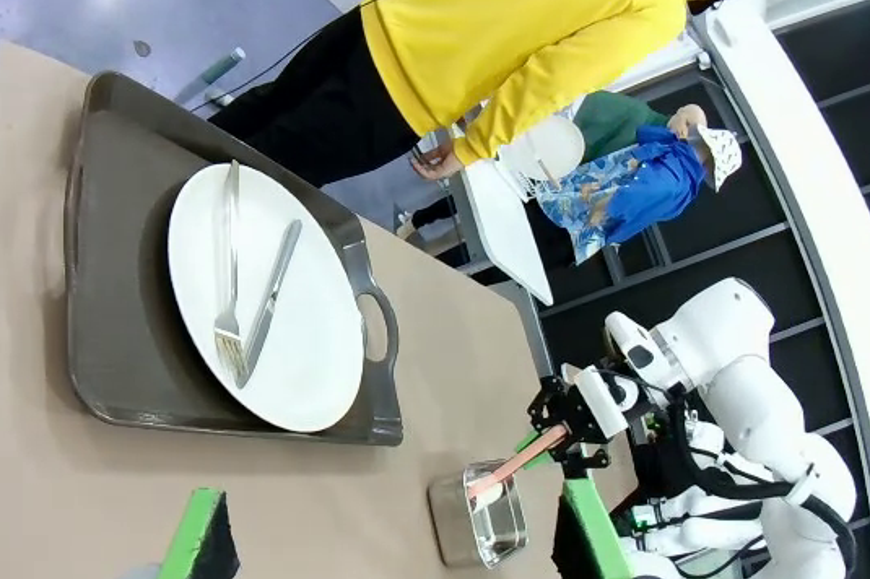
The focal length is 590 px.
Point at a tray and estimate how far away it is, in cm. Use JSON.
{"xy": [139, 374], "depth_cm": 38.5}
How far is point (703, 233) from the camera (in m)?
3.918
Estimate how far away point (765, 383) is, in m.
0.560
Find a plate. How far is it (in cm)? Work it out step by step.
Pixel: (306, 379)
Endpoints: (202, 171), (329, 426)
Span in the image = sqrt((329 - 202)**2 + (426 - 171)**2) = 285 px
Actual span ~ 25.0 cm
Depth = focal length * actual span / span in the image = 590 * 25.0 / 285 = 51.8 cm
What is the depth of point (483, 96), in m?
1.039
